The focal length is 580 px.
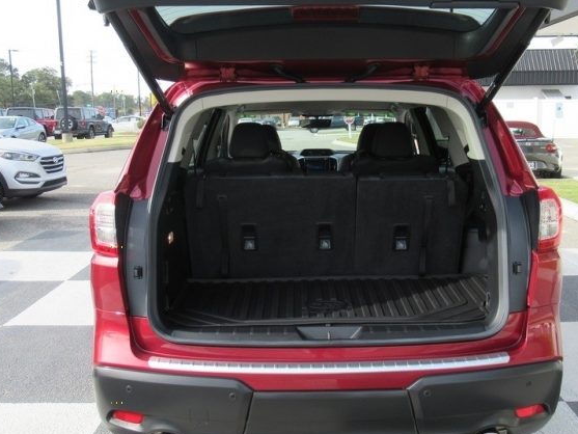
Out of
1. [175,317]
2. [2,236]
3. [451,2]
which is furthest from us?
[2,236]

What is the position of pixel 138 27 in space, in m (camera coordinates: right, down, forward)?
(-0.58, -0.74, 2.24)

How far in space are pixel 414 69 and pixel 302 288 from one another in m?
1.22

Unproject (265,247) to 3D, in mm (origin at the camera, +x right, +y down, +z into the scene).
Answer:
(-125, 161, 3080)

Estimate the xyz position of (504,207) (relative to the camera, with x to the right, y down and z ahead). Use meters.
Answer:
(0.85, -0.04, 2.23)

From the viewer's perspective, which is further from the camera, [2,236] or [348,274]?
[2,236]

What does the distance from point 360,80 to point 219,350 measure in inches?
51.4

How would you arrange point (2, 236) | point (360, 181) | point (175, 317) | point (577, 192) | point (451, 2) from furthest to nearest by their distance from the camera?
point (577, 192) → point (2, 236) → point (360, 181) → point (175, 317) → point (451, 2)

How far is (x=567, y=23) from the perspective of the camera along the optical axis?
1356 cm

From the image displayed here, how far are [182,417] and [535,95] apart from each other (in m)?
41.6

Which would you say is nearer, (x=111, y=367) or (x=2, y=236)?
(x=111, y=367)

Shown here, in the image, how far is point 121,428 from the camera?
6.94 feet

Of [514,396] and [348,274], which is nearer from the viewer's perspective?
[514,396]

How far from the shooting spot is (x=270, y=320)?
7.94 ft

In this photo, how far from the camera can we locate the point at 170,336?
6.99 ft

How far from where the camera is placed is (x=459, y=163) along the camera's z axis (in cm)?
333

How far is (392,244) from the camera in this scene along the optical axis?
3.08 metres

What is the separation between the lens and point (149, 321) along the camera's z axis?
2154 mm

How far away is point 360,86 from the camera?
243 centimetres

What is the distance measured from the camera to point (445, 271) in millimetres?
3084

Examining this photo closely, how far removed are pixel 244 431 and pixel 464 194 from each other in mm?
1687

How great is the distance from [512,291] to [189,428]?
1.27 m

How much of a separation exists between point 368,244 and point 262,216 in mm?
594
